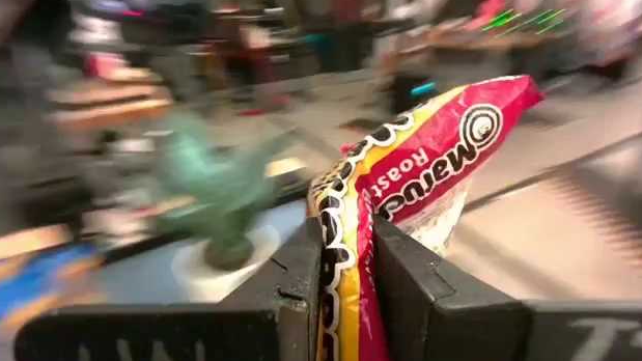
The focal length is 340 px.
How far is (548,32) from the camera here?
2.913 metres

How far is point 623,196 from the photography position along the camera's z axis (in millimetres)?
1966

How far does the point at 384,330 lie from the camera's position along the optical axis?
0.084 metres

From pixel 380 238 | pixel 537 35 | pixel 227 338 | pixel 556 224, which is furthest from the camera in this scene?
pixel 537 35

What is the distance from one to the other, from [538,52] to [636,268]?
7.670 ft

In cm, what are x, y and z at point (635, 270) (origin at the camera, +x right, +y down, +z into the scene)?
(136.6, 39.0, 147.3)

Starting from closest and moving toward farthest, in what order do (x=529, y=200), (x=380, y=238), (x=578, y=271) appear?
1. (x=380, y=238)
2. (x=578, y=271)
3. (x=529, y=200)

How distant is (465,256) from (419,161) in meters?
1.733

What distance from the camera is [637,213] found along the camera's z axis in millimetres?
1812

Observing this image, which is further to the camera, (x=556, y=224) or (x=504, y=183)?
(x=504, y=183)

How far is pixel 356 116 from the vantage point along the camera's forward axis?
3.428m

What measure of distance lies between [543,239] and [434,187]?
1.951 meters

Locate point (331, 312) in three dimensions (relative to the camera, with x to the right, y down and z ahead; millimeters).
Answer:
(2, 31, 79)

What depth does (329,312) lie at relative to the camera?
80mm

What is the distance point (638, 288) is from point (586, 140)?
1709 millimetres

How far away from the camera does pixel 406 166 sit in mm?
101

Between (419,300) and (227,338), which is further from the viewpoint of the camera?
(419,300)

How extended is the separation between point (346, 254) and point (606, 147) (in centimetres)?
329.6

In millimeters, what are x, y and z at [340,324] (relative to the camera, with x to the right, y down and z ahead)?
(5, 33, 78)

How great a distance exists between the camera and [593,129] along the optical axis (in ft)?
9.442

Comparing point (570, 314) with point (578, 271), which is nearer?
point (570, 314)

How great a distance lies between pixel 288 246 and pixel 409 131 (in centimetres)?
5.0

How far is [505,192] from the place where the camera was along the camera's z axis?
2.134 metres
